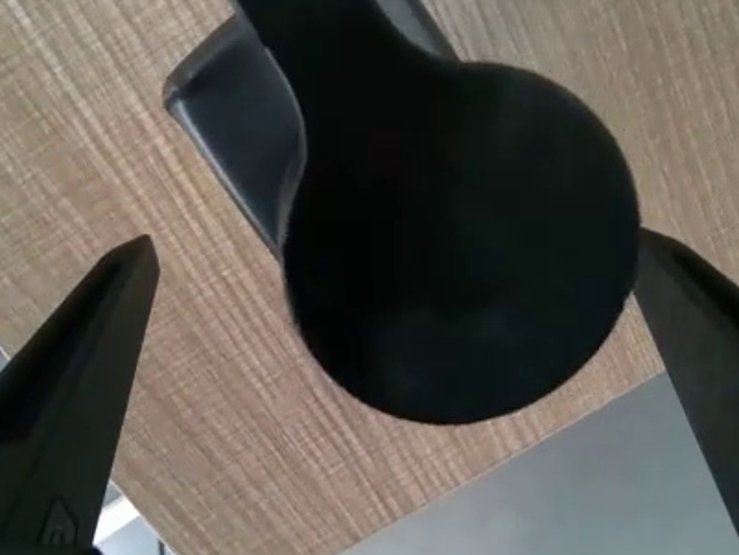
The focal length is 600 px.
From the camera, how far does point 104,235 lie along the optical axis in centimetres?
18.4

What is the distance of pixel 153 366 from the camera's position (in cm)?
19.9

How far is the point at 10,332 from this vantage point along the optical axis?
0.185m

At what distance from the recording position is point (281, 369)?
0.678 feet

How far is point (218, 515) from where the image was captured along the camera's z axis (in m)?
0.217
